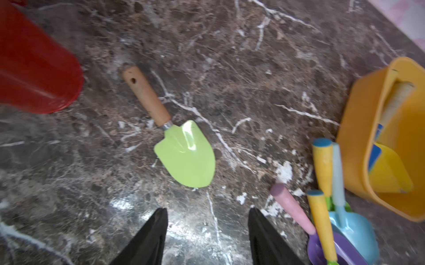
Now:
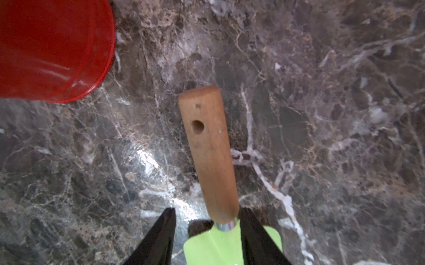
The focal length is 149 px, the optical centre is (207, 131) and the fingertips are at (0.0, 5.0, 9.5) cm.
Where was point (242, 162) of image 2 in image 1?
[166, 101]
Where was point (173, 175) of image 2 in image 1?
[136, 121]
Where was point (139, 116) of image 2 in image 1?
[107, 100]
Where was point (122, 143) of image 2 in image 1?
[102, 117]
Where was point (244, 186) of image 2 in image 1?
[172, 111]
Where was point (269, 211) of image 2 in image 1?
[189, 118]
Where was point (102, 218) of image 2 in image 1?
[105, 164]
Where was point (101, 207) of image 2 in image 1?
[101, 158]
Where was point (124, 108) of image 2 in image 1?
[98, 99]
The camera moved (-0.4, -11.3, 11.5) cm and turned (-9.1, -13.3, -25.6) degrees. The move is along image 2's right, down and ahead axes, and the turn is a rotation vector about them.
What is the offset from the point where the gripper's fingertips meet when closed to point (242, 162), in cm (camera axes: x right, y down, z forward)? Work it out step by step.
Same point in image 1: (166, 101)
Lens distortion: small
Corrected for the turn = (166, 101) rotated by (9.1, 13.3, 25.6) degrees = (222, 69)
Parallax in y = 69 - 162 = -93 px
Pixels from centre = 69 - 131 = -62 px
Depth = (focal length * move down - pixels from centre * move ahead) / parallax = (149 * (-11.3) - (-62) * 11.5) / (-93) = (-1683.7 - (-713)) / (-93) = -970.7 / (-93) = 10.4 cm
Right of the camera ≈ 2.5 cm
Down from the camera ≈ 2.0 cm
Offset = (right, down, depth) - fingertips = (2.5, 2.0, 10.4) - (0.0, 5.0, 9.5) = (2.5, -3.0, 0.9) cm
Between the fingers? no
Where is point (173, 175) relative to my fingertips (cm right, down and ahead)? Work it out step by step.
Same point in image 1: (136, 121)
Lens distortion: small
Corrected for the turn = (136, 121) rotated by (9.1, 13.3, 25.6) degrees = (188, 77)
Parallax in y = 77 - 175 = -98 px
Pixels from centre = 77 - 131 = -54 px
Depth = (focal length * move down - pixels from centre * move ahead) / parallax = (149 * (-11.3) - (-54) * 11.5) / (-98) = (-1683.7 - (-621)) / (-98) = -1062.7 / (-98) = 10.8 cm
Right of the camera ≈ -2.5 cm
Down from the camera ≈ 2.9 cm
Offset = (right, down, depth) - fingertips = (-2.5, 2.9, 10.8) - (0.0, 5.0, 9.5) = (-2.5, -2.1, 1.3) cm
Between the fingers? no
